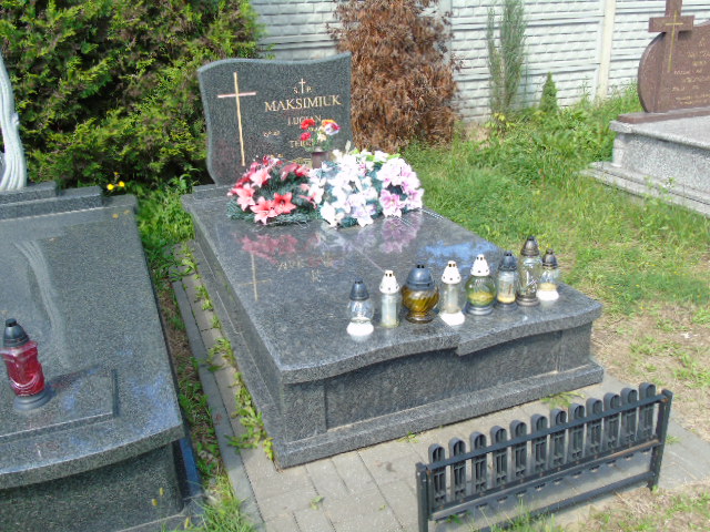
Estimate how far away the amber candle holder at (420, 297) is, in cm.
226.1
